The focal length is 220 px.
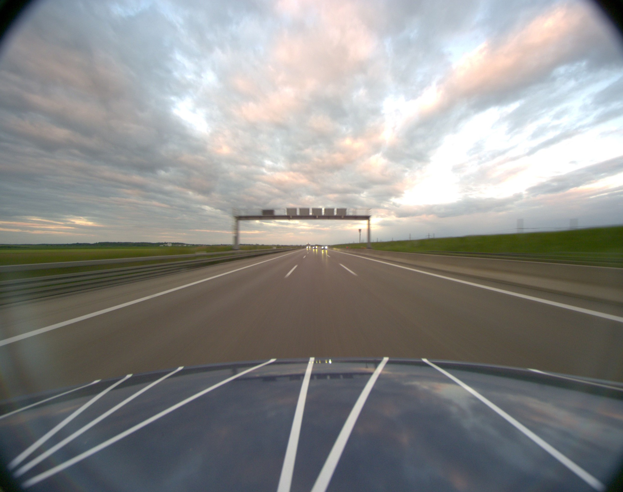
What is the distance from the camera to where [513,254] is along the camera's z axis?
90.0 ft

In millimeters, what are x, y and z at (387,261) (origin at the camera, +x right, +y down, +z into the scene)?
(6905, 1176, 20144)

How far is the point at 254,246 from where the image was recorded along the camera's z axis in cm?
4413

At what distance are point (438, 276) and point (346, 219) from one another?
22233 mm

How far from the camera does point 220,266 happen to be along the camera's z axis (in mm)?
19684

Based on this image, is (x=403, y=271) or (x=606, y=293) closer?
(x=606, y=293)

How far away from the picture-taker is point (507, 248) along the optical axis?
33369 mm

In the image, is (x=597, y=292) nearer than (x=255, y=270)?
Yes

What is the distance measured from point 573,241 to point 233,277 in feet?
125

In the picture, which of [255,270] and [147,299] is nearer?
[147,299]

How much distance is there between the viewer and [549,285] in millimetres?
6455

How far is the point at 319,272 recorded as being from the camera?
44.3 ft

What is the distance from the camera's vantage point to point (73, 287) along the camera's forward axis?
7.92m

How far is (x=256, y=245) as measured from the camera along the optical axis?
44.2m

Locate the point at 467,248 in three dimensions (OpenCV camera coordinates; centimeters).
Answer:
(2946, -3, 4154)

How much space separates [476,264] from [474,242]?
4075 cm

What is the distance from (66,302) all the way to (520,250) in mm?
43980

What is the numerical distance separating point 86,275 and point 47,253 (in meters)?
4.82

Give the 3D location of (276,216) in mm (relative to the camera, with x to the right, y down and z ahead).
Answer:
(-5277, -4668, 32203)

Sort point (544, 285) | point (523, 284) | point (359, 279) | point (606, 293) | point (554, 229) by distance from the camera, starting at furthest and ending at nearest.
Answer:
point (554, 229)
point (359, 279)
point (523, 284)
point (544, 285)
point (606, 293)

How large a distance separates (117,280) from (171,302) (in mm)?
4963

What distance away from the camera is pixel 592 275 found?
18.0 ft

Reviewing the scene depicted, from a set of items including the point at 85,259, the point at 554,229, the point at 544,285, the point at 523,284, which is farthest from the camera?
the point at 554,229
